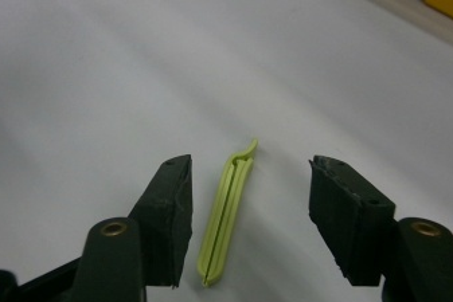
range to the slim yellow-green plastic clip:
12.1 centimetres
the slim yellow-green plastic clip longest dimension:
6.2 centimetres
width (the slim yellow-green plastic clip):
1.0 centimetres
